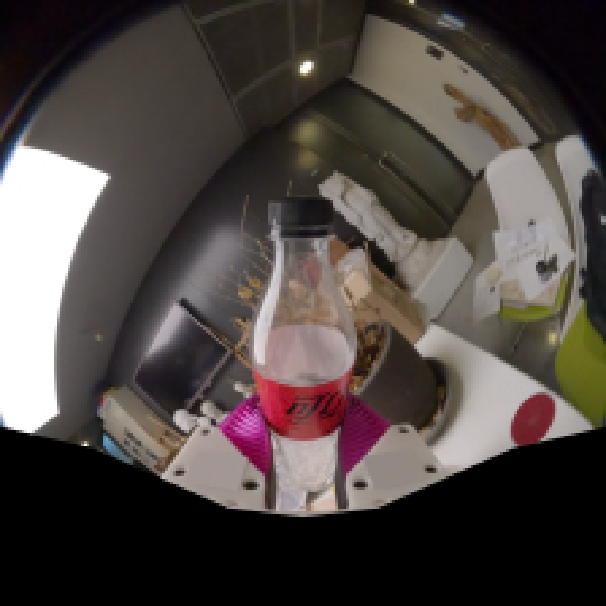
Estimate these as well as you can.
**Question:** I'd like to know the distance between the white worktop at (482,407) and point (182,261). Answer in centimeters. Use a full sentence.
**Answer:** The 3D distance between the white worktop at (482,407) and point (182,261) comes to 288.0 cm.

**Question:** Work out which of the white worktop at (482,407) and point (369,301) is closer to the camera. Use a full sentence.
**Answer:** Comparing how far the white worktop at (482,407) and point (369,301) are from the camera, the nearer is the white worktop at (482,407).

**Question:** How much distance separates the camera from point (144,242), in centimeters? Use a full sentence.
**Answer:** Along the camera's viewing axis, point (144,242) is 207.1 cm out.

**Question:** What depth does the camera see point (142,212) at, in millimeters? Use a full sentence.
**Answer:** Point (142,212) lies at roughly 1705 mm from the camera.

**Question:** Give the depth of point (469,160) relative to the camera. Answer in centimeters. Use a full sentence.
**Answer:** The camera is separated from point (469,160) by 243.2 cm.

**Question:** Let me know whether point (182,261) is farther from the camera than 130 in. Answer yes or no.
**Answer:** No.

